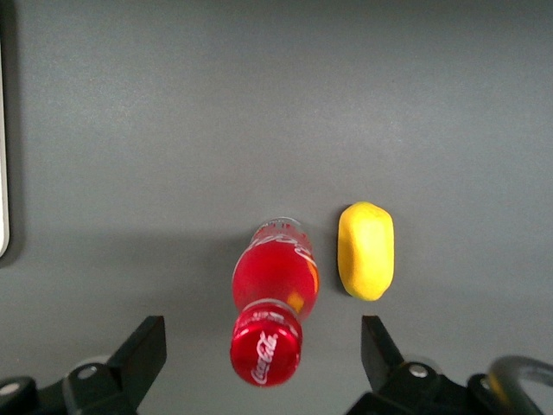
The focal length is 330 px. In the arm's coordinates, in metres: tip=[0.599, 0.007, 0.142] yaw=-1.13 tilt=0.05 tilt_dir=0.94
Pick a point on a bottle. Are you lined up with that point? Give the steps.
Bottle: at (275, 277)
Going straight down, the gripper lands at: (259, 322)
Gap right in the picture ≈ 0.007 m
Gap up in the picture ≈ 0.017 m
Picture right, in the arm's axes = (cos(yaw), sin(yaw)) = (cos(-1.13), sin(-1.13)) = (0.427, -0.904)
Picture up, in the arm's axes = (-sin(yaw), cos(yaw)) = (0.904, 0.427)
Move = gap right × picture right + gap up × picture up = 0.007 × (0.427, -0.904) + 0.017 × (0.904, 0.427) = (0.018, 0.001) m
New position = tip + move = (0.599, 0.007) + (0.018, 0.001) = (0.617, 0.008) m
Distance to move = √(0.018² + 0.001²) = 0.018 m
Lined up (within 0.02 m)? 0.018 < 0.02, so yes
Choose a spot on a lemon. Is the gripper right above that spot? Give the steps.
Lemon: at (365, 226)
Going straight down, the gripper lands at: (259, 322)
Gap right in the picture ≈ 0.074 m
Gap up in the picture ≈ 0.027 m
Picture right, in the arm's axes = (cos(yaw), sin(yaw)) = (cos(-1.13), sin(-1.13)) = (0.427, -0.904)
Picture up, in the arm's axes = (-sin(yaw), cos(yaw)) = (0.904, 0.427)
Move = gap right × picture right + gap up × picture up = 0.074 × (0.427, -0.904) + 0.027 × (0.904, 0.427) = (0.056, -0.055) m
New position = tip + move = (0.599, 0.007) + (0.056, -0.055) = (0.655, -0.048) m
Distance to move = √(0.056² + (-0.055)²) = 0.078 m
Lined up (within 0.02 m)? 0.078 ≥ 0.02, so no
